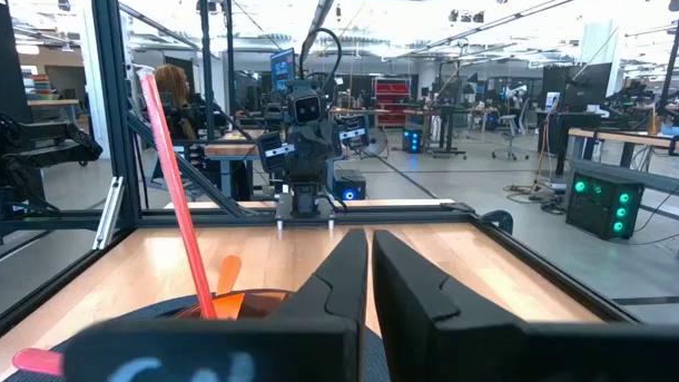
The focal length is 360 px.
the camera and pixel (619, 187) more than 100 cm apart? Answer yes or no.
Yes.
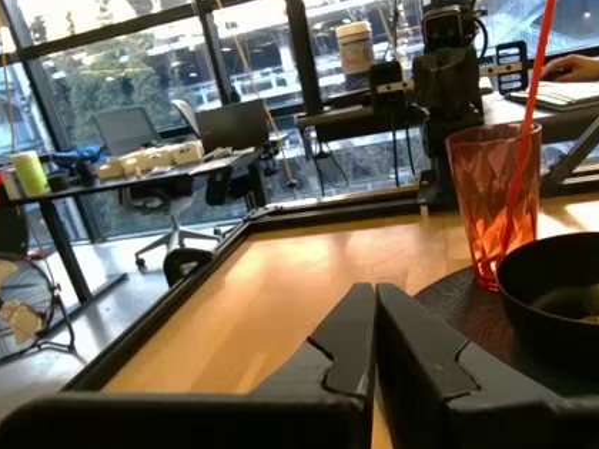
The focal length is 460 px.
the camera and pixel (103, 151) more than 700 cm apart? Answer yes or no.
No.
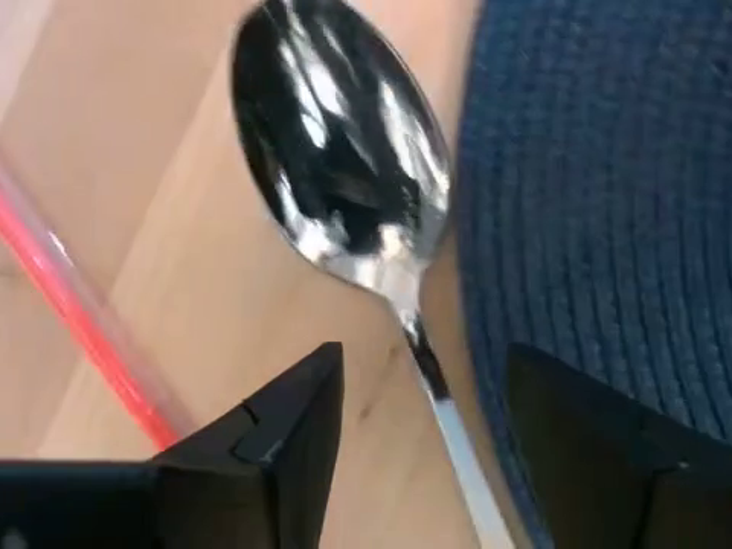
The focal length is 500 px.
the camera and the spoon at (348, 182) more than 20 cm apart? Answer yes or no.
No.
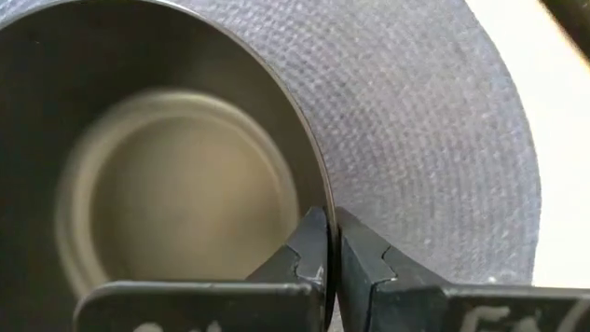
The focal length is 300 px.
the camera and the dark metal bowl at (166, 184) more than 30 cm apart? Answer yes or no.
No.
